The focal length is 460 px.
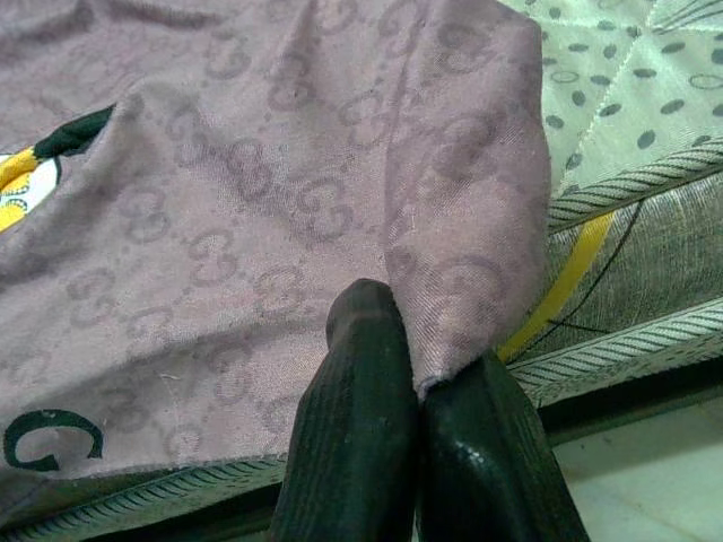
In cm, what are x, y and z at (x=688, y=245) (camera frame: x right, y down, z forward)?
(11.2, -0.7, 15.7)

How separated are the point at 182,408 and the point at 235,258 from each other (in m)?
0.047

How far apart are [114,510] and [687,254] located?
22.4 cm

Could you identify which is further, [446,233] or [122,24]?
[122,24]

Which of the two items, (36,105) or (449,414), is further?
(36,105)

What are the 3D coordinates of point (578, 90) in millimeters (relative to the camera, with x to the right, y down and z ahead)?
(85, -69, 180)

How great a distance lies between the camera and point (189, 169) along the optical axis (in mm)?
168

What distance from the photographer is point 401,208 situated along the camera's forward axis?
94 millimetres

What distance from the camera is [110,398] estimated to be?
143 millimetres

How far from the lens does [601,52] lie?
0.186 meters

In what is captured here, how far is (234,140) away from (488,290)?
0.123 metres

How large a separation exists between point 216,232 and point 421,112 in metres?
0.076

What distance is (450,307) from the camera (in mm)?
68

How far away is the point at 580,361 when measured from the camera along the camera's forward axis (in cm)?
17.4

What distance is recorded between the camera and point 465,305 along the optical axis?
0.068m

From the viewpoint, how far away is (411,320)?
0.069 meters

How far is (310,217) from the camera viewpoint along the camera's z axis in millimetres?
140

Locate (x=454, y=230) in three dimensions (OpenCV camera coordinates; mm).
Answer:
(16, -6, 82)

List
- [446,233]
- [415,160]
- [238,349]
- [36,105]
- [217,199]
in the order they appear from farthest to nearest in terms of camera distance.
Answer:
1. [36,105]
2. [217,199]
3. [238,349]
4. [415,160]
5. [446,233]

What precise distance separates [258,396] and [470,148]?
82 mm

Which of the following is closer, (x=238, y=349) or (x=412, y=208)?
(x=412, y=208)

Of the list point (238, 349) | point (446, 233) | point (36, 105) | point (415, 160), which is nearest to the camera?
point (446, 233)

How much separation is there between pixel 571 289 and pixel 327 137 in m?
0.099
